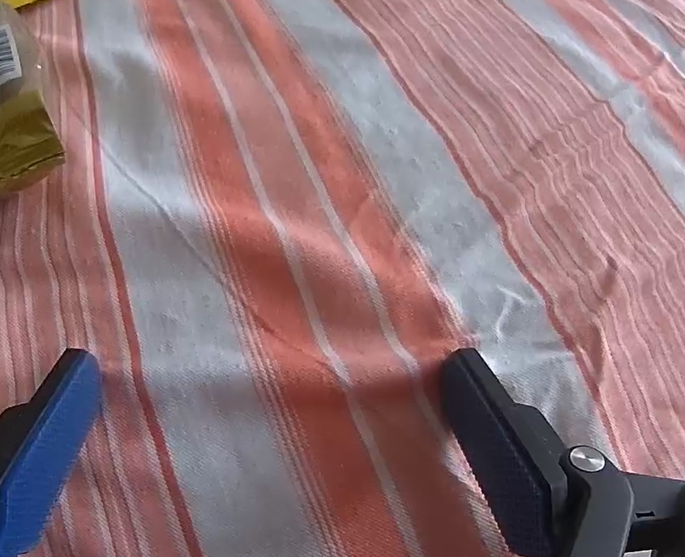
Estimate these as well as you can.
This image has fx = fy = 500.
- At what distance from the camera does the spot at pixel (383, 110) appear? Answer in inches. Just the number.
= 6.5
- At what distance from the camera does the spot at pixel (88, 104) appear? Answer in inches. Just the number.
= 6.1
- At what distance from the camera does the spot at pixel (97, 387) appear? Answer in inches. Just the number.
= 4.3
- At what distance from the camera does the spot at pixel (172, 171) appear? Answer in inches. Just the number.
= 5.7
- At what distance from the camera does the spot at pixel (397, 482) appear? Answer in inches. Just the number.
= 4.5
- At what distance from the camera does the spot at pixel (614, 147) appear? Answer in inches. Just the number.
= 6.8
